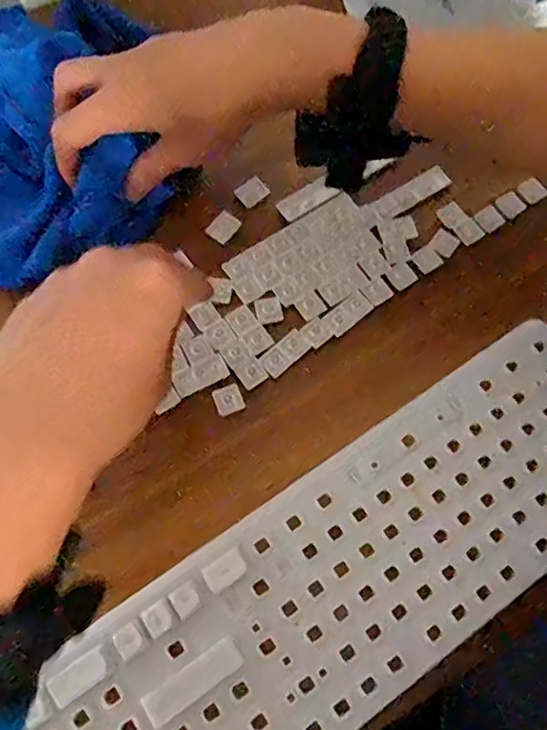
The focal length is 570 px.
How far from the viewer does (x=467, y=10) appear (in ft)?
1.442

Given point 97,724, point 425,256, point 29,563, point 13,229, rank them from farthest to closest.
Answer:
point 425,256 > point 13,229 > point 97,724 > point 29,563

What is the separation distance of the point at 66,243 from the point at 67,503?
0.763 feet

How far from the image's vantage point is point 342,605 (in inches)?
13.24

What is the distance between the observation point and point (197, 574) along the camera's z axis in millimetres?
339

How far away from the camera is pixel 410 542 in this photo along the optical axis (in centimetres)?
34.9

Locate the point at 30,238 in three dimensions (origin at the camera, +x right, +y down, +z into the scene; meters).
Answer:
(-0.162, -0.085, 0.384)

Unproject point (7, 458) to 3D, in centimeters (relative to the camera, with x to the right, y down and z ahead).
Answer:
(-9.4, 3.3, 20.4)

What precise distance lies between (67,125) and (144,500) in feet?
0.801

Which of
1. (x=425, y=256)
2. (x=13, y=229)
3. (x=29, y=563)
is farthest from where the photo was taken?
(x=425, y=256)

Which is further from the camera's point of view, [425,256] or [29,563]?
[425,256]

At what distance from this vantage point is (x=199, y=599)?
1.097 feet

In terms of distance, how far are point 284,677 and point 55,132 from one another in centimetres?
35.8

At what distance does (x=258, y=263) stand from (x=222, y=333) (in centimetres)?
5.9

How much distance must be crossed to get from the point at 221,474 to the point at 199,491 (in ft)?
0.060

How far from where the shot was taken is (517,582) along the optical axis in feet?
1.117

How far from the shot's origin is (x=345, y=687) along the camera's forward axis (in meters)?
0.321

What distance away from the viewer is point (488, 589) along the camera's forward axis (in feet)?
1.113

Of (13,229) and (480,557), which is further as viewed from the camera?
(13,229)

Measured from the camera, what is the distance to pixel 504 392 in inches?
15.03

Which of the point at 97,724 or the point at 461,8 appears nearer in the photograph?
the point at 97,724

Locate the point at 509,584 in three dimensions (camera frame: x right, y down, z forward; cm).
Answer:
(14.0, 13.0, 34.0)

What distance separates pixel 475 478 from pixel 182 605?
19.4 centimetres
